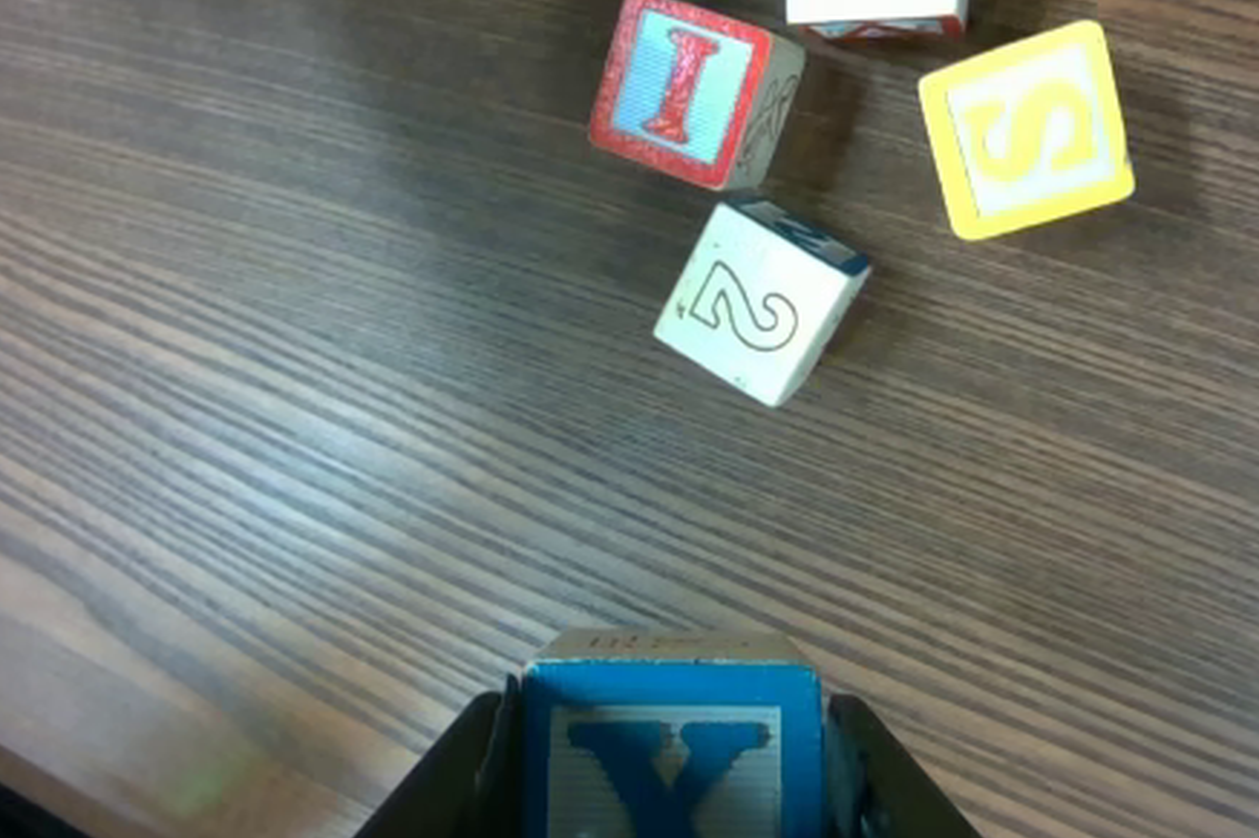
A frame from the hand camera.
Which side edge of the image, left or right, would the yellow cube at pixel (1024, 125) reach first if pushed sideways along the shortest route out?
right
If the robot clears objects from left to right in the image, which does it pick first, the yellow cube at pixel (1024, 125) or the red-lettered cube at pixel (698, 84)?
the red-lettered cube
